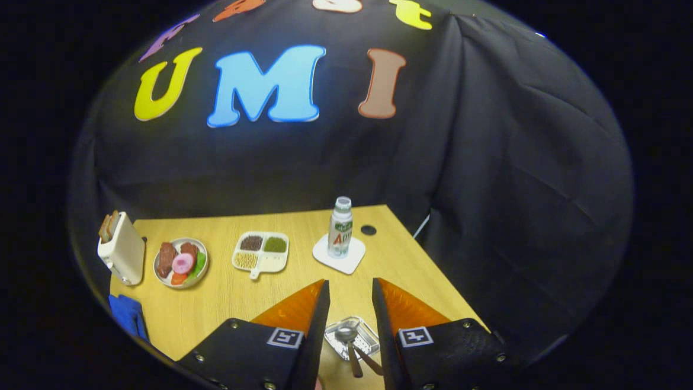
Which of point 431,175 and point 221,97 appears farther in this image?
point 431,175

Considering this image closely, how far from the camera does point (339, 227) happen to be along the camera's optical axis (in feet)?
1.507

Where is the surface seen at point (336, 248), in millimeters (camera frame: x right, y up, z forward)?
(-26, -160, 489)

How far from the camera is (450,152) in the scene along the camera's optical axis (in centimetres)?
69.8

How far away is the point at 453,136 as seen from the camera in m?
0.670

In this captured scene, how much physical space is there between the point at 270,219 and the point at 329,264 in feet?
0.992

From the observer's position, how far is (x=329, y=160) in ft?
2.141

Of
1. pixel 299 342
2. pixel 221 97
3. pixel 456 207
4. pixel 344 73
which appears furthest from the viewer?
pixel 456 207

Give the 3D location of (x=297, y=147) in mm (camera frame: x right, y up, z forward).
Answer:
(-158, 175, 590)

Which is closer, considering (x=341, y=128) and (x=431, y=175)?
(x=341, y=128)

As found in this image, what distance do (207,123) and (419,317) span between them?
2.210ft

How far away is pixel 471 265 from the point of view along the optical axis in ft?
2.045

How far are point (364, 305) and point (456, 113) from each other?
0.814 meters

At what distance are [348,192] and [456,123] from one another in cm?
54.8

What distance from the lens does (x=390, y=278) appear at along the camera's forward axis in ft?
1.493

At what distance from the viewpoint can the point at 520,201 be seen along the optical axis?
458 mm

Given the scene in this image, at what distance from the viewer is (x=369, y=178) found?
0.744 metres

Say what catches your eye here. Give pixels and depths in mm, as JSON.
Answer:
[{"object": "table", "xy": [230, 299], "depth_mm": 323}]
